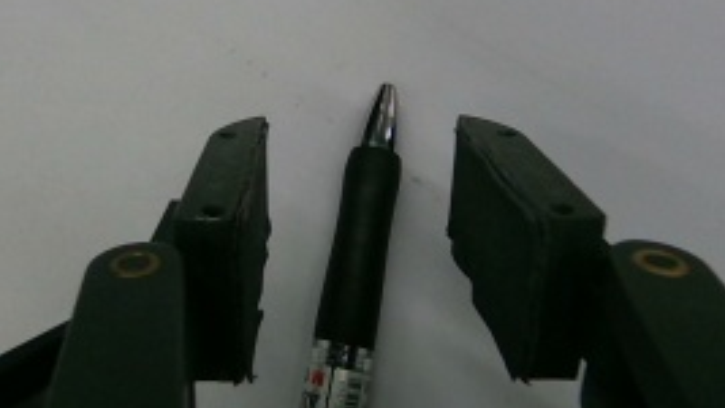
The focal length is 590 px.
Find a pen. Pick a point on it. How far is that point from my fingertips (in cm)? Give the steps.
Where the fingertips would meet: pixel (358, 159), depth ≈ 11.2 cm
Pen: pixel (335, 401), depth ≈ 10.8 cm
Ahead = object depth - fingertip depth = 10.8 - 11.2 = -0.4 cm
Right of the fingertips ≈ -0.4 cm
Down from the fingertips ≈ 4.4 cm
Total distance = sqrt(ahead^2 + right^2 + down^2) = sqrt((-0.4)^2 + (-0.4)^2 + 4.4^2) = 4.4 cm
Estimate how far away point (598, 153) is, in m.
0.128
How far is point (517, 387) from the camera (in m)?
0.112
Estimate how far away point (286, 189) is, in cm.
12.8
